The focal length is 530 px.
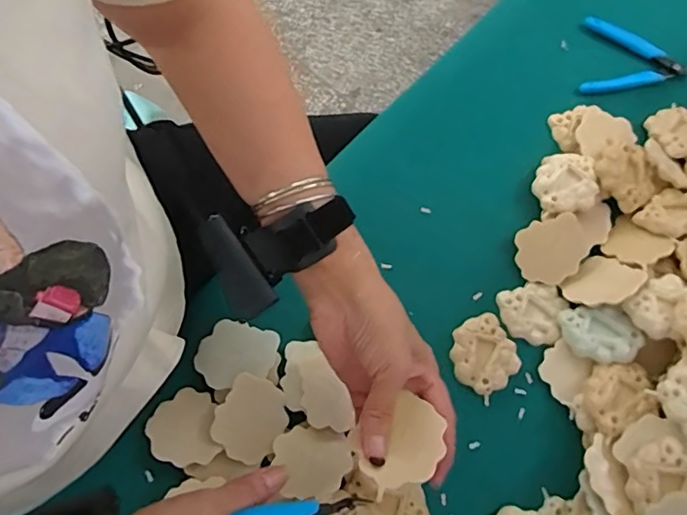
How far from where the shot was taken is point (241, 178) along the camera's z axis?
0.34m

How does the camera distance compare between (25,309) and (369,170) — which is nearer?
(25,309)

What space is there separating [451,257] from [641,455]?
8.44 inches

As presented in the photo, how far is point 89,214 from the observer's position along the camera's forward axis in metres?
0.20

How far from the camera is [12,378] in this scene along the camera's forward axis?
0.22 m

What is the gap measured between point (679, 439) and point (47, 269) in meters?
0.43

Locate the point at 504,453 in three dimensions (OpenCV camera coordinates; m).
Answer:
(0.135, 0.164, 0.444)

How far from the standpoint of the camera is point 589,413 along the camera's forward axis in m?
0.43

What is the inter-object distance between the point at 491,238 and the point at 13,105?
0.41 meters

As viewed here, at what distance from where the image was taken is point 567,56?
0.56 m

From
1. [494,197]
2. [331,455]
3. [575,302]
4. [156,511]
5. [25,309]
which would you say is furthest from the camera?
[494,197]

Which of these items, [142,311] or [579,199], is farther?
[579,199]

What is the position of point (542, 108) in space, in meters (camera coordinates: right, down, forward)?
(0.204, -0.152, 0.543)

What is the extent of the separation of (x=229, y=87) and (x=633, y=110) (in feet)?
1.42

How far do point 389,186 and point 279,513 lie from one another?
310 mm

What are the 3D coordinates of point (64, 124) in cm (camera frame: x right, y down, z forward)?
(-9.3, -4.4, 17.7)

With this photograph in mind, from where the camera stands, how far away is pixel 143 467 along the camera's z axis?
1.377ft

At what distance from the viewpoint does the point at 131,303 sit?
28.1 centimetres

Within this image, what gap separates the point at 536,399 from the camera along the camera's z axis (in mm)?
456

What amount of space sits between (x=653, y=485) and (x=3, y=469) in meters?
0.41

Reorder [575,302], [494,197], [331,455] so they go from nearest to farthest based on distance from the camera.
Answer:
[331,455] < [575,302] < [494,197]

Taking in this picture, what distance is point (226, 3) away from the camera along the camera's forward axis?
0.32 metres

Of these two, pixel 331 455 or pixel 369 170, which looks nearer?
pixel 331 455
